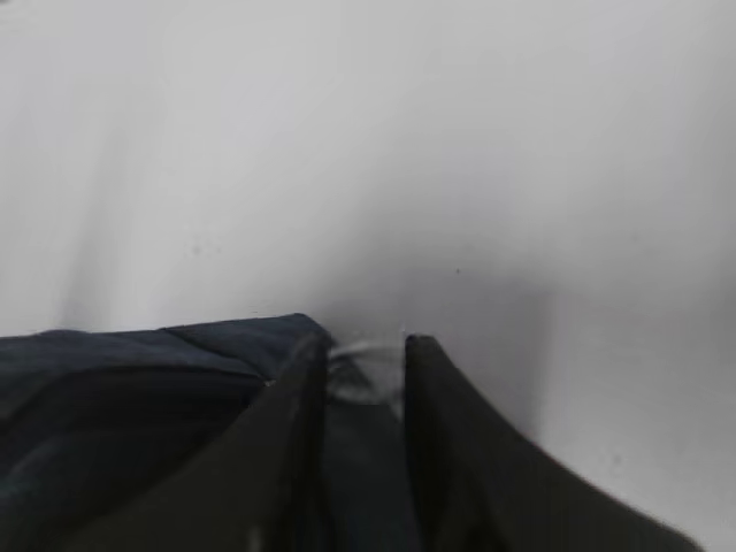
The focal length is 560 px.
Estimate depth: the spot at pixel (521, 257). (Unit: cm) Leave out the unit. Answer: 20.3
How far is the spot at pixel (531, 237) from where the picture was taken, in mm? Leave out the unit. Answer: 203
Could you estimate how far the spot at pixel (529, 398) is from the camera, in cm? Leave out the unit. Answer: 19.0
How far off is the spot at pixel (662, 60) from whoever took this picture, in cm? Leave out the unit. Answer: 18.9
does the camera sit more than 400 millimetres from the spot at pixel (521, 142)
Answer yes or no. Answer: No.
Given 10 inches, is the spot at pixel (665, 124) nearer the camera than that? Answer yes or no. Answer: Yes.
